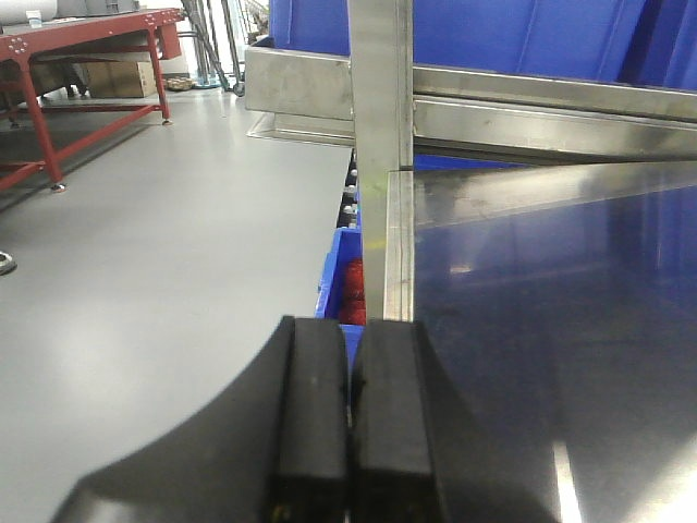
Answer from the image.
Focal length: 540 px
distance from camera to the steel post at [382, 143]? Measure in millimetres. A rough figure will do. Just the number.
589
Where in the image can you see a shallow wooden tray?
shallow wooden tray not found
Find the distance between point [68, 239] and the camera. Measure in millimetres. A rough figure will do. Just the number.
2167
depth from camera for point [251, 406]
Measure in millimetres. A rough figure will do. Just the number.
83
